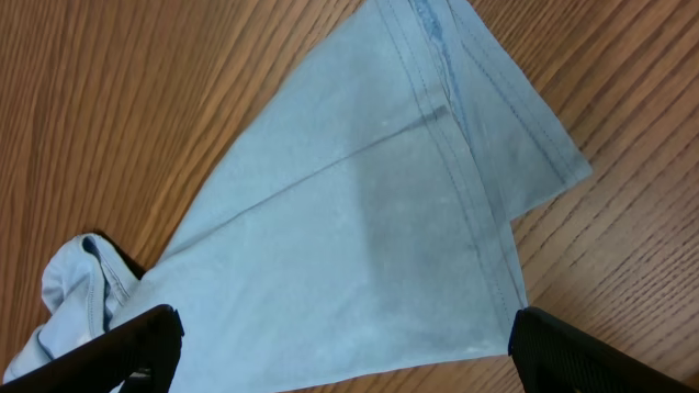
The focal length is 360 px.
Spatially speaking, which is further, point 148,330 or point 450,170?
point 450,170

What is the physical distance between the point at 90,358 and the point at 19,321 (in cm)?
40.1

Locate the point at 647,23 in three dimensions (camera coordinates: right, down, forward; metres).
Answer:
(0.146, -0.084, 0.174)

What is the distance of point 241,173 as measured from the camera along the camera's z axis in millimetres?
243

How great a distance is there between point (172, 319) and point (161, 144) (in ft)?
0.64

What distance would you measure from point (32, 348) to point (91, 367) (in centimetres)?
38.5

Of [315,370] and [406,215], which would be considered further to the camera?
[315,370]

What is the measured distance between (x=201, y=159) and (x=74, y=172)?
0.12 meters

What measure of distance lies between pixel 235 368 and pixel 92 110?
229 mm

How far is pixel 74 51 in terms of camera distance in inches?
9.73

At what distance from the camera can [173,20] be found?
22.5 centimetres

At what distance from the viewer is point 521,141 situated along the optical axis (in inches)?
7.87

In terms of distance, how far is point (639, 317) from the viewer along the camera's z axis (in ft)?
0.70

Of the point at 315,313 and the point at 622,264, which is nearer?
the point at 622,264

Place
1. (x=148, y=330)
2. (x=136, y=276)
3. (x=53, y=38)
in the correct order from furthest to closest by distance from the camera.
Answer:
(x=136, y=276), (x=53, y=38), (x=148, y=330)

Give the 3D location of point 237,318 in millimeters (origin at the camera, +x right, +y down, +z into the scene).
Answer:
(-88, 96, 278)

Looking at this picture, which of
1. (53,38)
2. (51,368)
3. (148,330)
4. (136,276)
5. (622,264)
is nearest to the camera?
(51,368)

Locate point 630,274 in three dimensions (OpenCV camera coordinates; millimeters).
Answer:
(164, 46, 207)

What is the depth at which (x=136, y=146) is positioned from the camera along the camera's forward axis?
257mm

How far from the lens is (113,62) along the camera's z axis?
0.24 metres

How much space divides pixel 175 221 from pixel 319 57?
0.16m

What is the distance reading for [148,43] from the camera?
9.17 inches

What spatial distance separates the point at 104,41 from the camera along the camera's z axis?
0.24 metres
